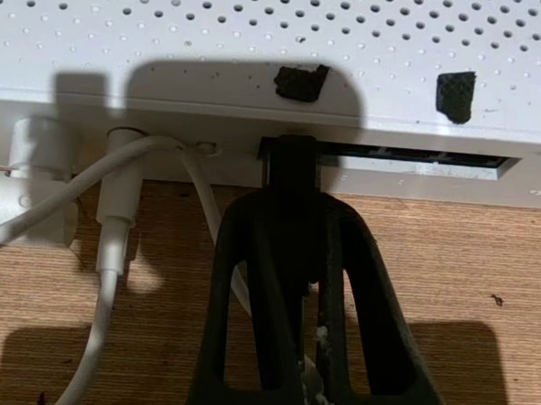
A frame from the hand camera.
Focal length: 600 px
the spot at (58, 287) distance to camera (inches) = 5.2
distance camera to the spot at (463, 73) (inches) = 4.7
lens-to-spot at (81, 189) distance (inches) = 4.4
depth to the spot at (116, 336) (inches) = 5.1
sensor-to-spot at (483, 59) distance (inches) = 4.9
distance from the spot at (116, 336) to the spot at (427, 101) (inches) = 3.2
